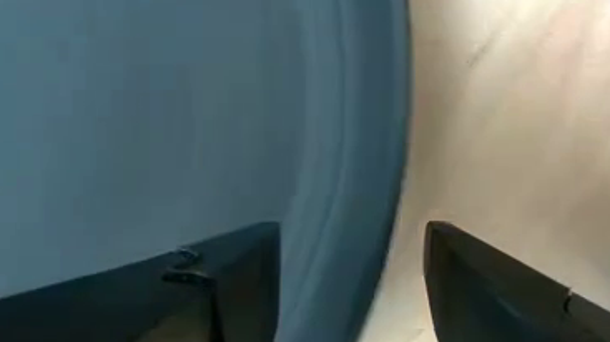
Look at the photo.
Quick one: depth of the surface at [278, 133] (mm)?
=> 126 millimetres.
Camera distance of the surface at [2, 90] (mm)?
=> 144 millimetres.
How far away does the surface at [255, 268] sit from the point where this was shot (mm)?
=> 92 millimetres.
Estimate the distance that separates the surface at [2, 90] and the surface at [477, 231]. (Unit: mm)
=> 128 millimetres.
